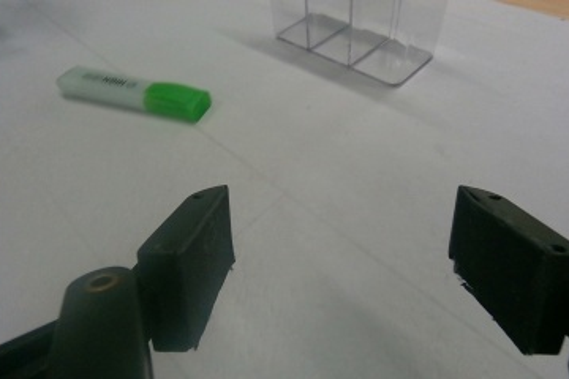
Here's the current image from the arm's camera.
Q: Width across the highlighter, please. (Unit: m) Tell me briefly.
A: Somewhere near 0.022 m.
Q: How far into the scene is the highlighter, counting from the camera? (Unit: m) Tell me briefly.
A: Depth: 0.230 m.
